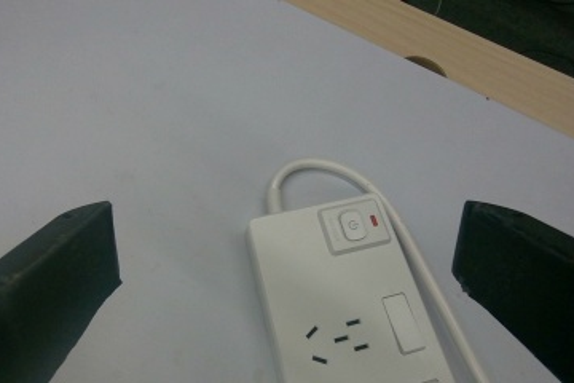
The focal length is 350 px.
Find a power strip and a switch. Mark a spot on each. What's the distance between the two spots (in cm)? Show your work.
Power strip: at (349, 323), depth ≈ 18.5 cm
Switch: at (401, 316), depth ≈ 18.6 cm
Difference in the image plane ≈ 2.8 cm
Depth difference = 18.6 − 18.5 = 0.1 cm
Straight-line distance = √(difference in the image plane² + depth difference²) = √(2.8² + 0.1²) = 2.8 cm
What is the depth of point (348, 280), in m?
0.194
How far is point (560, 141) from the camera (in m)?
0.264
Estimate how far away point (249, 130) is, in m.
0.262
